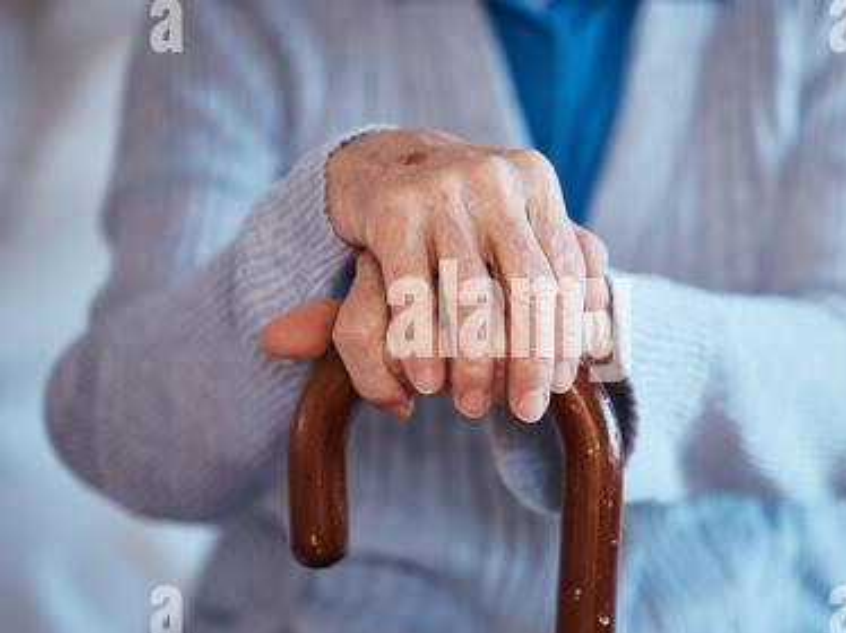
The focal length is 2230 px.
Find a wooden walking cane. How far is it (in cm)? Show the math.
Position in the image: (575, 516)
Endpoints: (290, 448), (618, 532)
Apparent size = √((618 - 290)² + (532 - 448)²) = 339 px
True size ≈ 12.8 cm
Depth = focal length × true size / apparent size = 2230 × 12.8 / 339 = 84.2 cm
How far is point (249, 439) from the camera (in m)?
0.967
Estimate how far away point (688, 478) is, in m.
0.975
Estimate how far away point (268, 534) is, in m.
1.077
